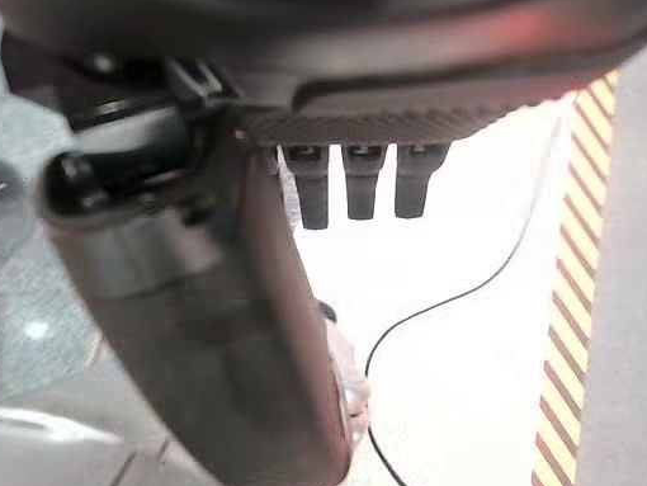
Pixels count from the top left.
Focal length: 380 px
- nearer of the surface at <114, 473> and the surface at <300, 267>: surface at <300, 267>
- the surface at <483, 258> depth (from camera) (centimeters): 63.8
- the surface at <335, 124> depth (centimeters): 6.5
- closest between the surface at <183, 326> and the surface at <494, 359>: surface at <183, 326>
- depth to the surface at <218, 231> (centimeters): 6.1
